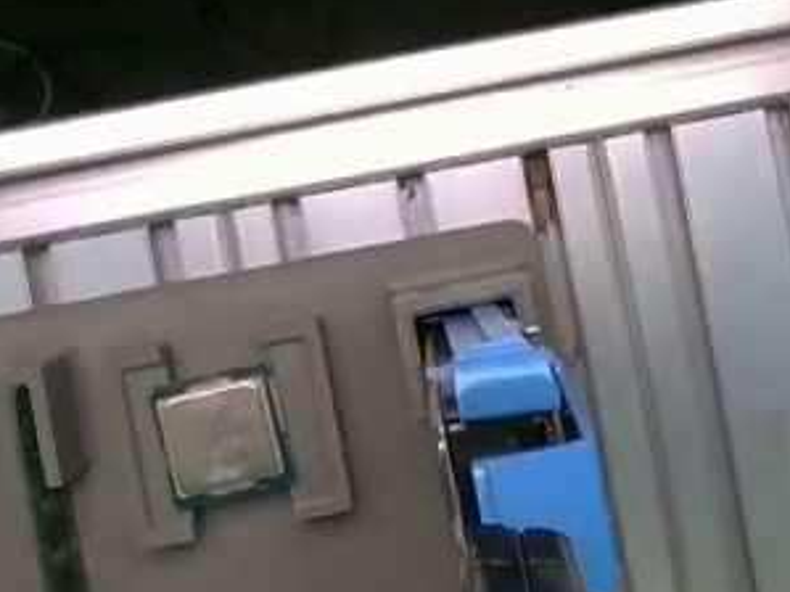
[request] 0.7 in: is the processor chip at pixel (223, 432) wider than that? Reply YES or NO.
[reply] YES
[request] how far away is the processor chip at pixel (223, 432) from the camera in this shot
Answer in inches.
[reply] approx. 12.1 in
